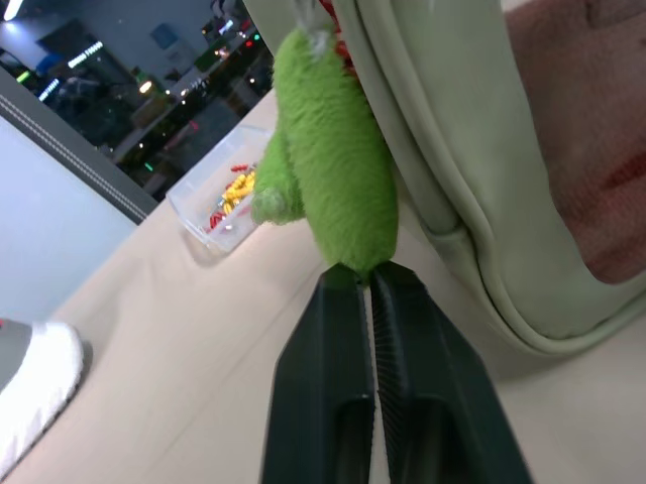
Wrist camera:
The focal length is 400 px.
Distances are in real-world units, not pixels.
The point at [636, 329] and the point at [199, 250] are 12.9 inches apart.
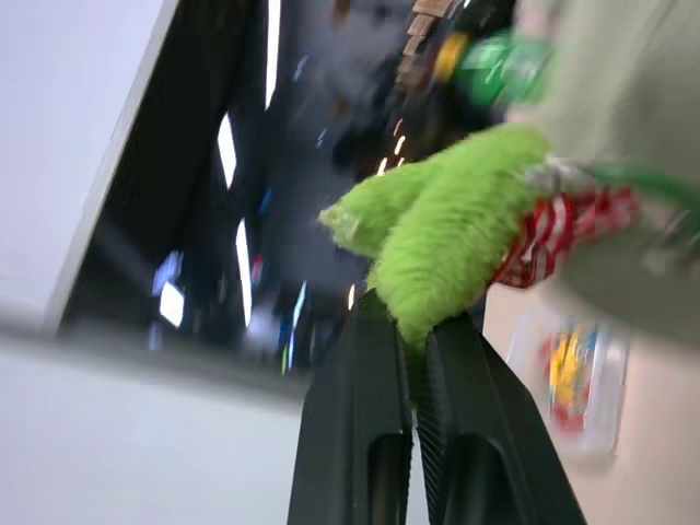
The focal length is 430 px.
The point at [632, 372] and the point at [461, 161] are 11.1 inches apart.
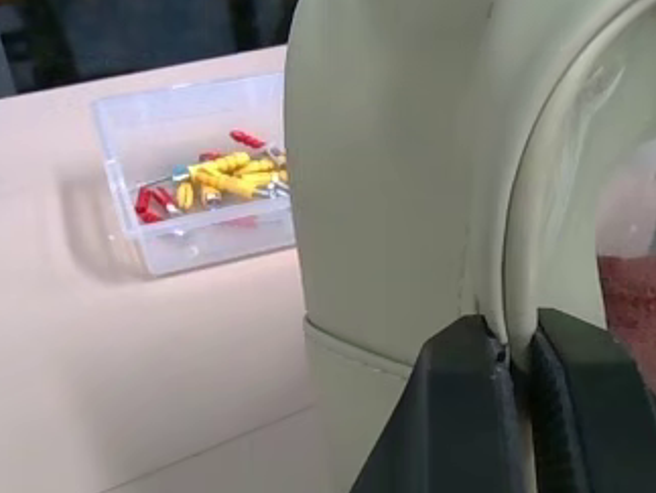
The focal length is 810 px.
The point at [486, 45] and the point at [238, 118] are 15.2 inches apart.
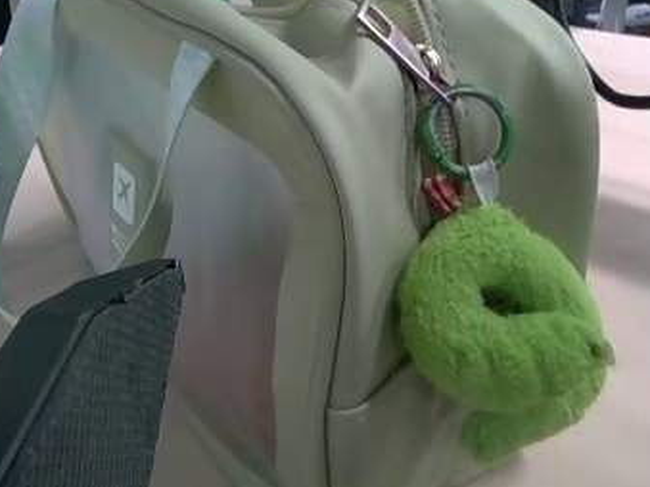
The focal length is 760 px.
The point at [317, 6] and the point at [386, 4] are 0.6 inches apart.
